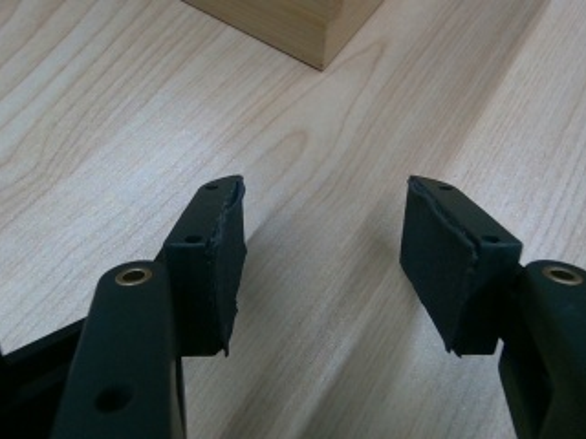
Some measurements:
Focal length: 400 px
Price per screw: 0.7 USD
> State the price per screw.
The price per screw is 0.7 USD.
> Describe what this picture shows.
Two black gripper fingers are held open above a light wood-grain surface, with the corner of a tan wooden-looking object visible at the top.
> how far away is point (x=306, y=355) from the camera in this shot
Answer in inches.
3.9 in
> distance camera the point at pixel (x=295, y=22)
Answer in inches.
4.8 in
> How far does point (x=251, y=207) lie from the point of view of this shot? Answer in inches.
4.5 in
